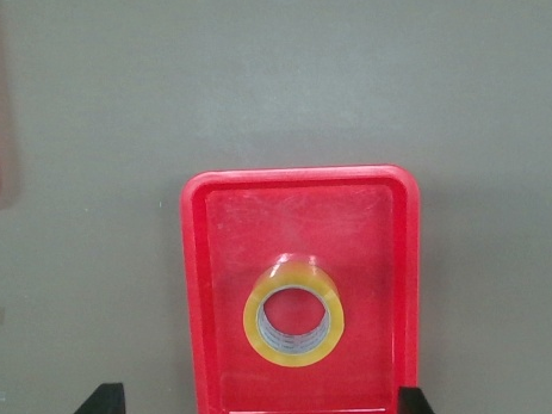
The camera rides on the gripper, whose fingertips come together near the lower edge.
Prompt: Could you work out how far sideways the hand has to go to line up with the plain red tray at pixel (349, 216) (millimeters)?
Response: 77 millimeters to the right.

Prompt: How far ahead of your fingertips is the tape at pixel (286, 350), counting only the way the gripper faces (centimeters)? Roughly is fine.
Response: Approximately 35 centimeters.

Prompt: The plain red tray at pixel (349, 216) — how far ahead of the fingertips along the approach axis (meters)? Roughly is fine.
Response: Approximately 0.38 meters.

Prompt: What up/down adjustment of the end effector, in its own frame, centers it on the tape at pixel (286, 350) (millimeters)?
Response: 120 millimeters down.

